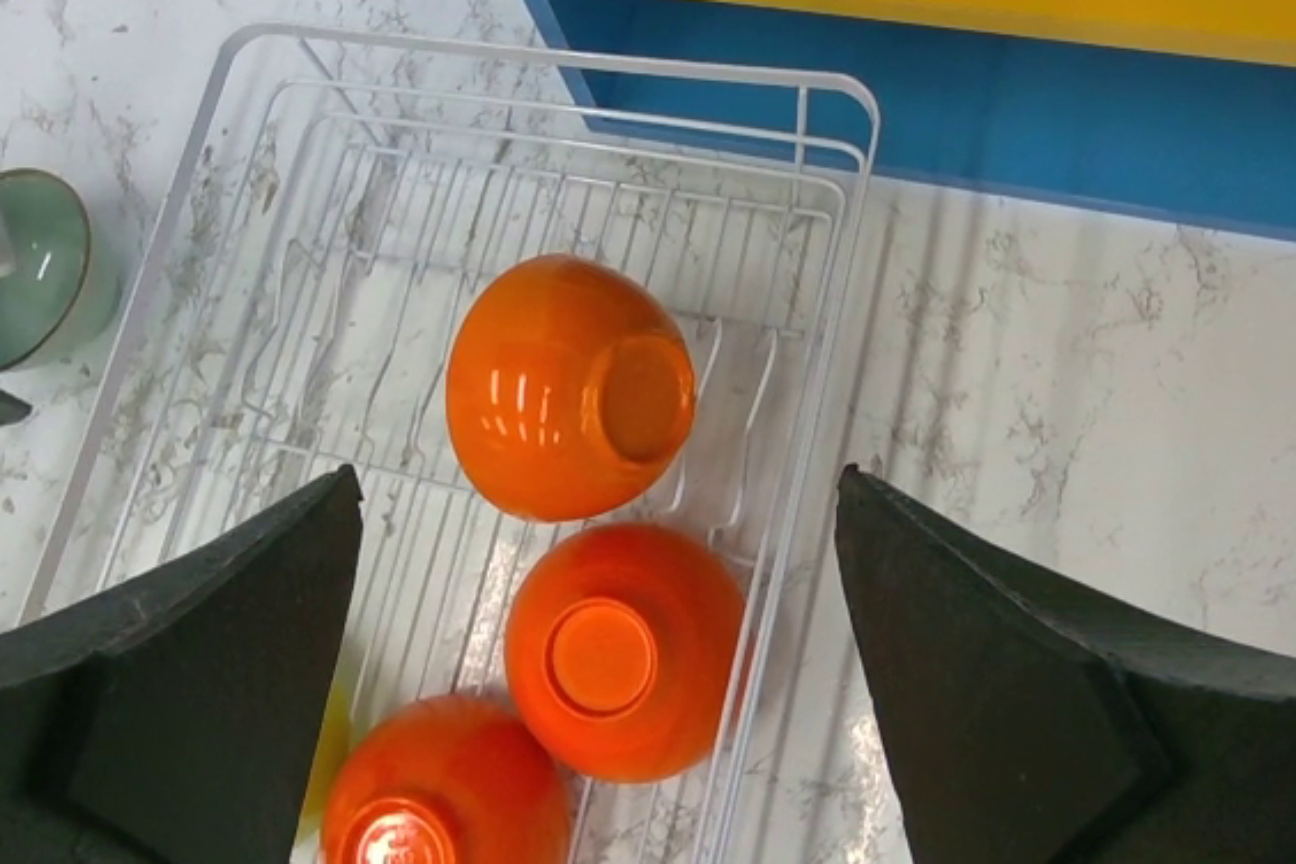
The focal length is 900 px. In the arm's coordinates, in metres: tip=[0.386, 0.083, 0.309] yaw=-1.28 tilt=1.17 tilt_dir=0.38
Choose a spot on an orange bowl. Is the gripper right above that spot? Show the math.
Orange bowl: at (568, 364)
Going straight down, the gripper lands at: (734, 584)
Gap right in the image ≈ -0.052 m
Gap up in the image ≈ 0.078 m
Image right, in the arm's axes = (cos(yaw), sin(yaw)) = (cos(-1.28), sin(-1.28)) = (0.287, -0.958)
Image up, in the arm's axes = (-sin(yaw), cos(yaw)) = (0.958, 0.287)
Move = gap right · image right + gap up · image up = -0.052 · (0.287, -0.958) + 0.078 · (0.958, 0.287) = (0.060, 0.072) m
Goal = tip + move = (0.386, 0.083) + (0.060, 0.072) = (0.446, 0.155) m
Distance to move = √(0.060² + 0.072²) = 0.094 m
Lined up (within 0.02 m)? 0.094 ≥ 0.02, so no
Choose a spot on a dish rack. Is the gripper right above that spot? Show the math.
Dish rack: at (368, 173)
Going straight down, the gripper lands at: (734, 584)
Gap right in the image ≈ -0.203 m
Gap up in the image ≈ 0.240 m
Image right, in the arm's axes = (cos(yaw), sin(yaw)) = (cos(-1.28), sin(-1.28)) = (0.287, -0.958)
Image up, in the arm's axes = (-sin(yaw), cos(yaw)) = (0.958, 0.287)
Move = gap right · image right + gap up · image up = -0.203 · (0.287, -0.958) + 0.240 · (0.958, 0.287) = (0.172, 0.263) m
Goal = tip + move = (0.386, 0.083) + (0.172, 0.263) = (0.558, 0.346) m
Distance to move = √(0.172² + 0.263²) = 0.314 m
Lined up (within 0.02 m)? 0.314 ≥ 0.02, so no
